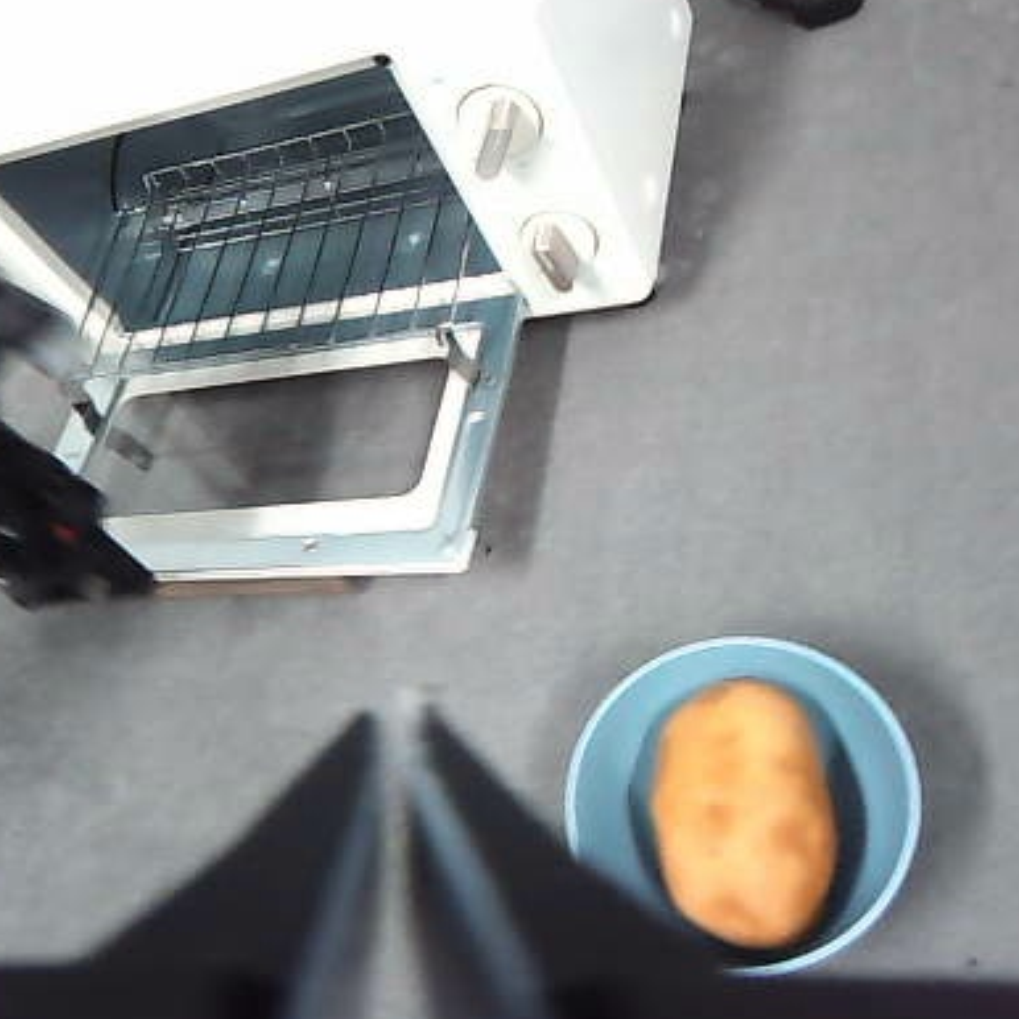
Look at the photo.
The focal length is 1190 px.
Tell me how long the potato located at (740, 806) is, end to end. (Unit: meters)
0.092m
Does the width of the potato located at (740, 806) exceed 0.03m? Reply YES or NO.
YES
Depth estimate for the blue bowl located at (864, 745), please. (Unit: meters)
0.429m
